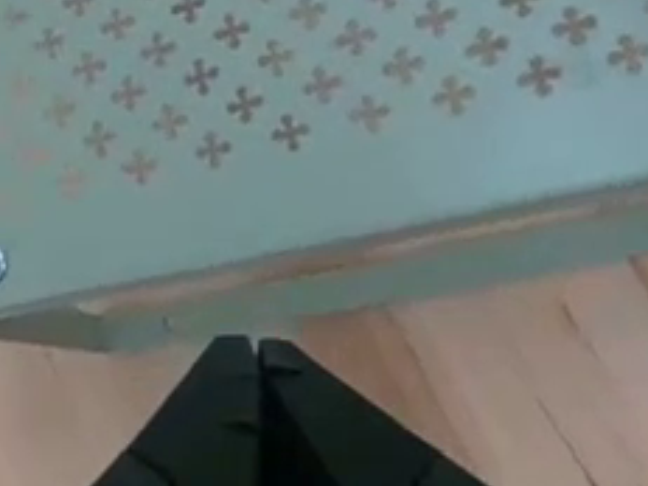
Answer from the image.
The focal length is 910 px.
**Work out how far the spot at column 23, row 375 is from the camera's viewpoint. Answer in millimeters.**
approx. 342 millimeters

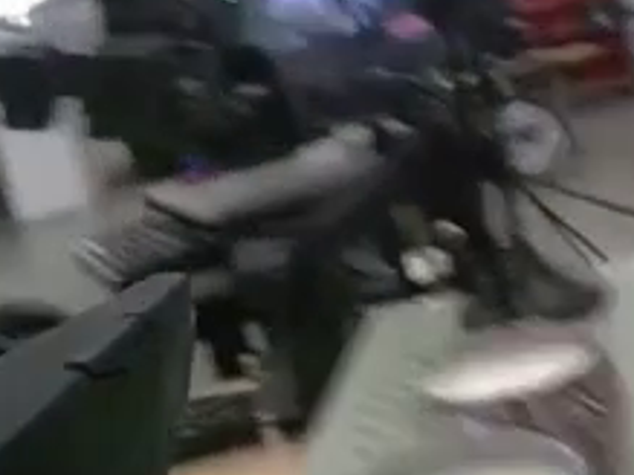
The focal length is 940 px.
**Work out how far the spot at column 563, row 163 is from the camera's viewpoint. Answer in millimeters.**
approx. 5010 millimeters

